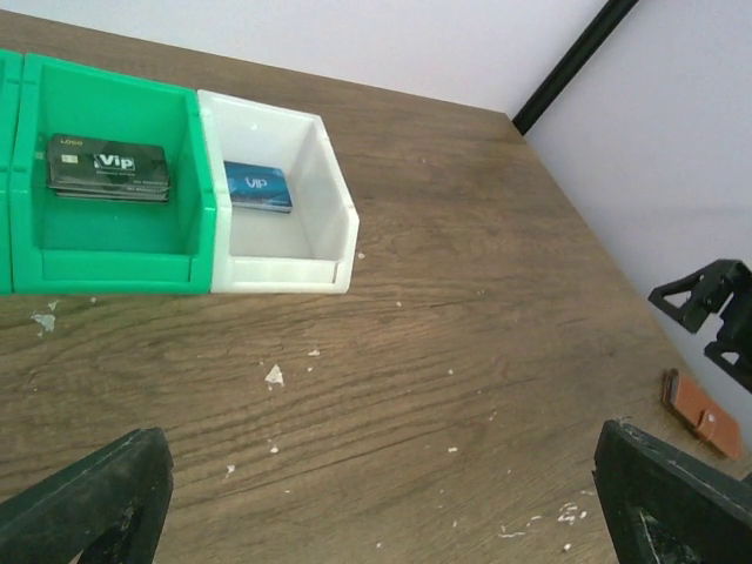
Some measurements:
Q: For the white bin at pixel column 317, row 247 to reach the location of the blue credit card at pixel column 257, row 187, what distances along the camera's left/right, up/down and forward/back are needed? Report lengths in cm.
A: left by 6.4 / up by 6.2 / forward by 1.8
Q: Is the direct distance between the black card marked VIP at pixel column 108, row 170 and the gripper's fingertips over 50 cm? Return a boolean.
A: false
